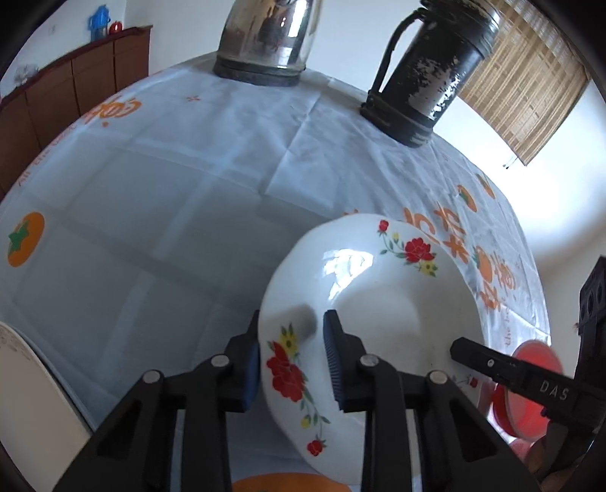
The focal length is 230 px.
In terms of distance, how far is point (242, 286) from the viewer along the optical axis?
0.440 feet

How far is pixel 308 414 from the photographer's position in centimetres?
8.9

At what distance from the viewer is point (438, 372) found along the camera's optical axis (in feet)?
0.212

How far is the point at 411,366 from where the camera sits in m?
0.136

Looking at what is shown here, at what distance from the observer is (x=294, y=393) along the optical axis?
0.091 m

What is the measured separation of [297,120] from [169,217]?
198mm

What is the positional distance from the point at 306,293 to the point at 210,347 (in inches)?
2.37

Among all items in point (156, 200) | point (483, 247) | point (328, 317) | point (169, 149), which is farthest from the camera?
point (483, 247)

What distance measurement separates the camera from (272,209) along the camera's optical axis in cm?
16.8

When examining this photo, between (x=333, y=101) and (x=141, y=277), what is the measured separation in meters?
0.374

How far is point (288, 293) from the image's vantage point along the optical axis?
11.3 centimetres

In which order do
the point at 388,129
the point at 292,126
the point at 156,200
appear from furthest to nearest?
the point at 388,129, the point at 292,126, the point at 156,200

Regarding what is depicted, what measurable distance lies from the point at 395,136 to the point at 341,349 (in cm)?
35.1

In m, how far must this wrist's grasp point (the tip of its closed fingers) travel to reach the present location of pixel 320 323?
0.014

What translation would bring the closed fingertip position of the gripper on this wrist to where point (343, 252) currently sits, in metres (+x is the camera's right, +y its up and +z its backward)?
(0.029, 0.039, -0.010)

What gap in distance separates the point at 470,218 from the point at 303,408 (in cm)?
35.5

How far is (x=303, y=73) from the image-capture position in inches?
14.64

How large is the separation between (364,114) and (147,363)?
16.51 inches

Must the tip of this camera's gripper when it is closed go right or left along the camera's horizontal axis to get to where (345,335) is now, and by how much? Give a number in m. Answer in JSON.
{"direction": "right", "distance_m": 0.022}

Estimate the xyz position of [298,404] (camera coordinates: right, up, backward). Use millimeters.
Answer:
(1, -65, -89)

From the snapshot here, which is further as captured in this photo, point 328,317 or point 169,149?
point 169,149

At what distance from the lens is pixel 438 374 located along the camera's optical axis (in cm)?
6.3

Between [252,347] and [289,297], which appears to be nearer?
[252,347]

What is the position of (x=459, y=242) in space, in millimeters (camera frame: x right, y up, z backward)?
(202, 21, -234)

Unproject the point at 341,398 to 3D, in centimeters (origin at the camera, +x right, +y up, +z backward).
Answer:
(1.5, -4.8, -6.8)

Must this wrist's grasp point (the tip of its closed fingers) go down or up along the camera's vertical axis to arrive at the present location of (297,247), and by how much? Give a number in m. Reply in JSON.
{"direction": "up", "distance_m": 0.041}

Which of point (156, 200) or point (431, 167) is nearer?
point (156, 200)
